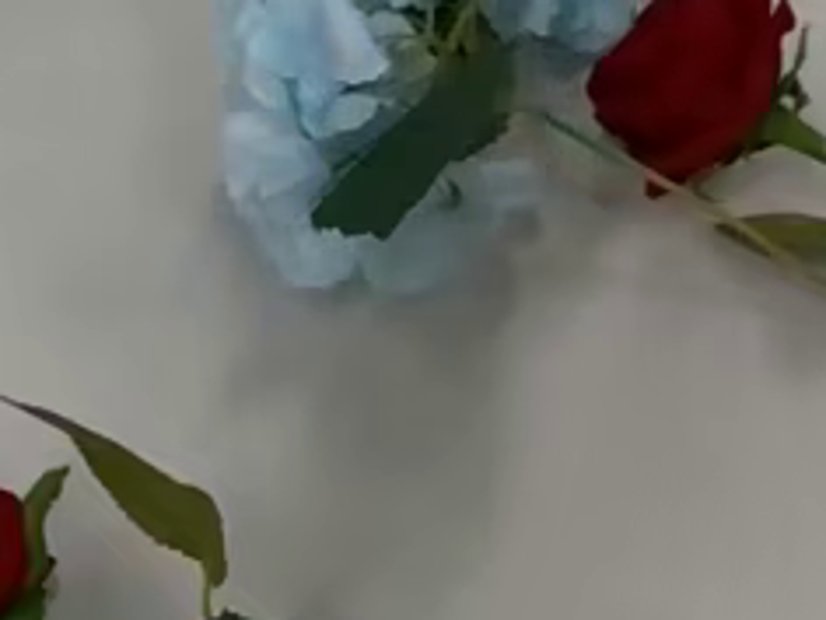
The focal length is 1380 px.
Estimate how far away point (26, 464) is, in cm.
40.5
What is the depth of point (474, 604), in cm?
41.3
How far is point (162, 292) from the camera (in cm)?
45.4
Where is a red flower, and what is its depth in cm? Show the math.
Pixel: (701, 71)
Endpoints: (635, 21), (767, 113)
Apparent size = sqrt((767 - 635)**2 + (113 - 21)**2) = 161 px
Real size ~ 6.1 cm
Distance = focal length * real size / apparent size = 1380 * 6.1 / 161 = 52.3 cm
